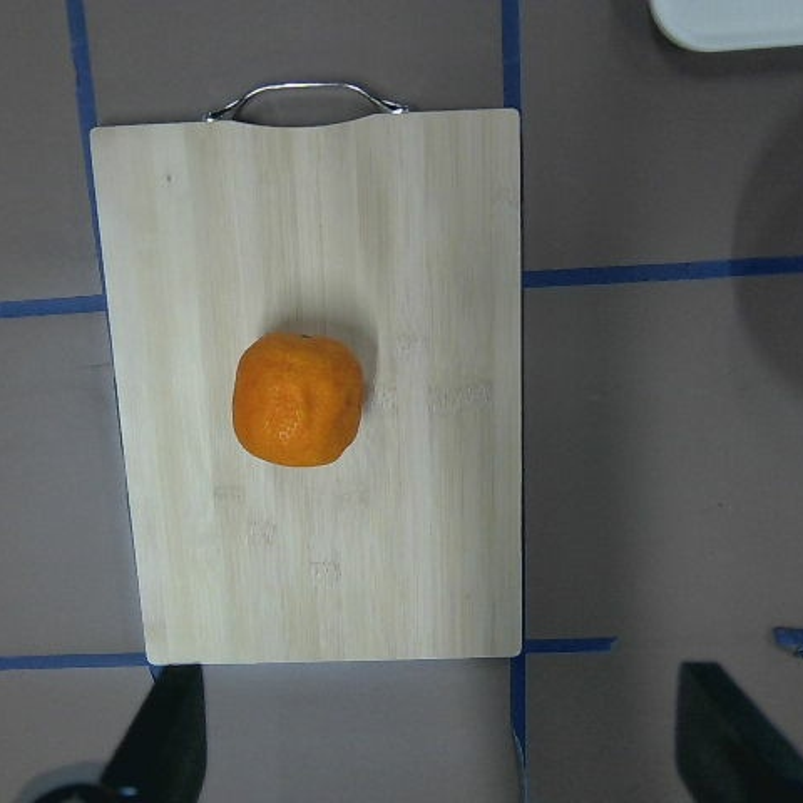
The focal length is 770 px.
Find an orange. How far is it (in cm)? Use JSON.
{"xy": [296, 397], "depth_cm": 39.8}
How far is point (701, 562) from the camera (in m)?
0.489
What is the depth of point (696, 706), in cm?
13.7
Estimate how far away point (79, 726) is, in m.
0.524
